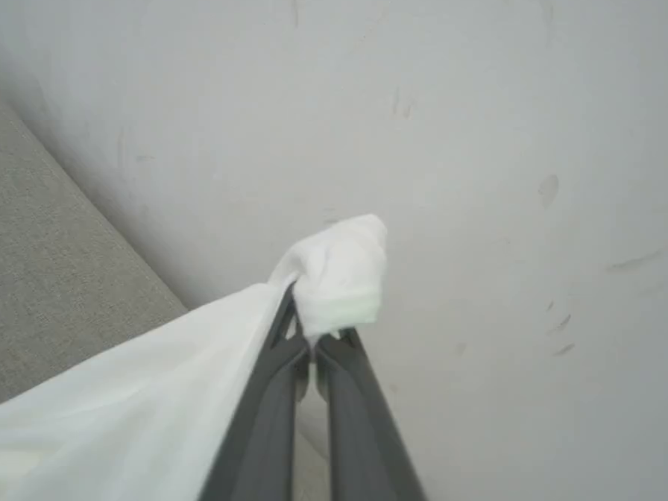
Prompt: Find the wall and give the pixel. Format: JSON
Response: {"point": [549, 164]}

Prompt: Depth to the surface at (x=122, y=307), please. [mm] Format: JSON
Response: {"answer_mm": 291}

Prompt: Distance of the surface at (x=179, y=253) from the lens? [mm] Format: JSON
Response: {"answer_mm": 409}

